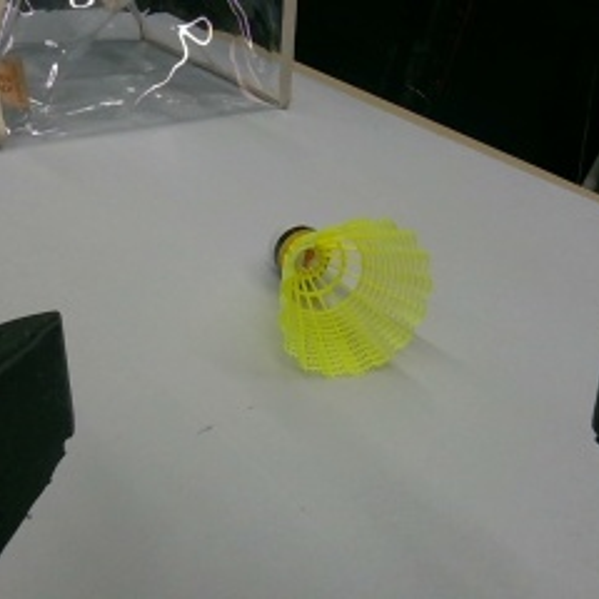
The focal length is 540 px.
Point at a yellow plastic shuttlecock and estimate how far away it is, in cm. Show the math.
Position in the image: (350, 318)
Opposite edges: (349, 220), (360, 372)
Apparent size = sqrt((360 - 349)^2 + (372 - 220)^2) = 152 px
Actual size ≈ 6.2 cm
Distance from the camera = focal length * actual size / apparent size = 540 * 6.2 / 152 = 22.0 cm
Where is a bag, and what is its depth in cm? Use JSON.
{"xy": [38, 68], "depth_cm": 42.9}
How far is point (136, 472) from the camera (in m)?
0.168
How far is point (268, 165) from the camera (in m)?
0.367
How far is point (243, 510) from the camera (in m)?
0.165
